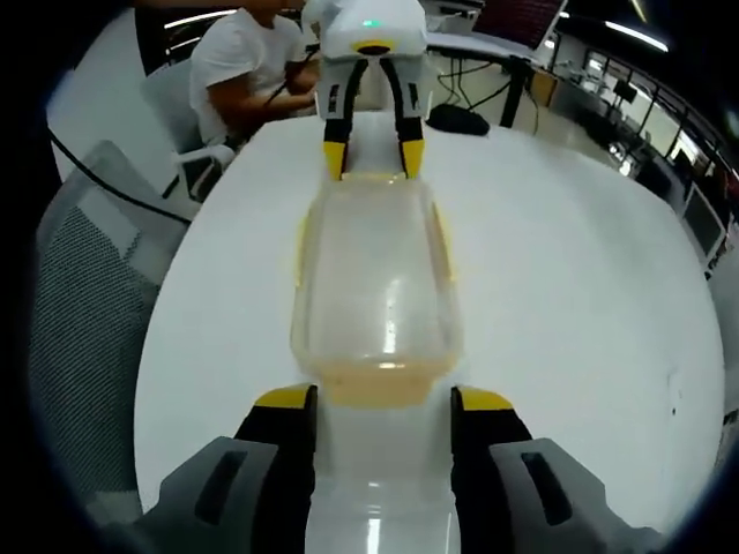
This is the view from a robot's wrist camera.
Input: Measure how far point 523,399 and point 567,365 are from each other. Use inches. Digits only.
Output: 2.0
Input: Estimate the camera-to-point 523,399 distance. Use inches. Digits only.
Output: 5.0
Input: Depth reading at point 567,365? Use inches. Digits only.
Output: 5.4
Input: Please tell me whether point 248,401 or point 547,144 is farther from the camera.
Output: point 547,144
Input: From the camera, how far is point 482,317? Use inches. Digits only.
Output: 6.2
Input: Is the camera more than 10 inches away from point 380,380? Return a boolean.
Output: false
